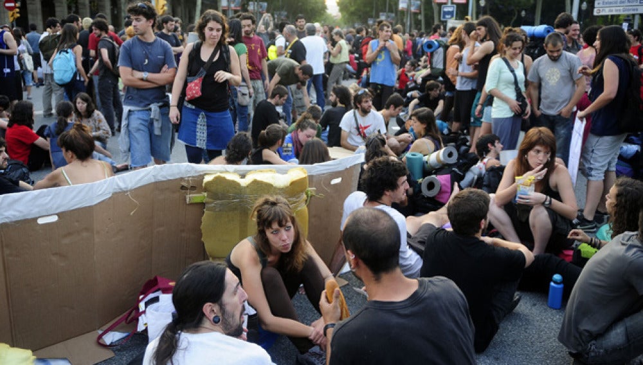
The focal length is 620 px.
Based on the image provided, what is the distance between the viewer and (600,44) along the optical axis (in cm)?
596

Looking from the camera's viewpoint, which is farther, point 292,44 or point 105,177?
point 292,44

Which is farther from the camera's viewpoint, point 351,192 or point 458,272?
point 351,192

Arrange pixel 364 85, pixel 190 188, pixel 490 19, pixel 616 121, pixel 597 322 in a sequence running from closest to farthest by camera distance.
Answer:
pixel 597 322 → pixel 190 188 → pixel 616 121 → pixel 490 19 → pixel 364 85

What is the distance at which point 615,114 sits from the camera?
5.89 m

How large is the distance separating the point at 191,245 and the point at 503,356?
2.15m

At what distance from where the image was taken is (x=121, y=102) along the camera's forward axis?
33.7 ft

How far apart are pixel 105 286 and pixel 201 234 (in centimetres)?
75

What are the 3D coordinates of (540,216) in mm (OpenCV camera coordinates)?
(1648, 257, 4688)

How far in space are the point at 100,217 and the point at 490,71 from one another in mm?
4937

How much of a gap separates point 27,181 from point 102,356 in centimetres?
328

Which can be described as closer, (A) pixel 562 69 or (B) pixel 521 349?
(B) pixel 521 349

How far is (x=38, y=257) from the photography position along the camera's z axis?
11.0ft

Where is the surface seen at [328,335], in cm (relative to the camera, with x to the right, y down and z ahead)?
(3, 71, 290)

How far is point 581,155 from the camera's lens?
6238 millimetres

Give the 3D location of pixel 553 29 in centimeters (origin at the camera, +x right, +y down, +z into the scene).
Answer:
(348, -230, 936)

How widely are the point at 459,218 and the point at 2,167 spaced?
4.00 metres

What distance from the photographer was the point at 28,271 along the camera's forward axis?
334 centimetres

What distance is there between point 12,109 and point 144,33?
269cm

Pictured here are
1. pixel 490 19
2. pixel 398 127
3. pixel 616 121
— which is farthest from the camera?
pixel 398 127

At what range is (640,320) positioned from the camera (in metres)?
3.30

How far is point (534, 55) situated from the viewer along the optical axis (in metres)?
9.30

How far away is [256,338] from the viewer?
3.62m
